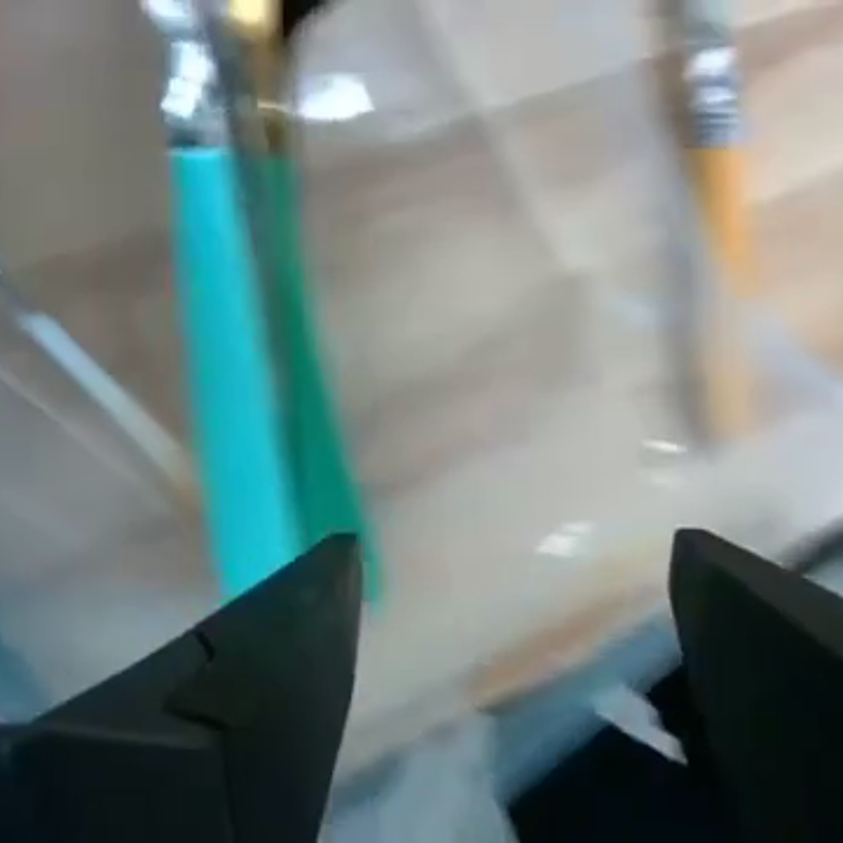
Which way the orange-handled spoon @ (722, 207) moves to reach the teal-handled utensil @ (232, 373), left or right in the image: left.
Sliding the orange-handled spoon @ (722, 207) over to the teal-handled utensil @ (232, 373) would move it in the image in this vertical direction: down.
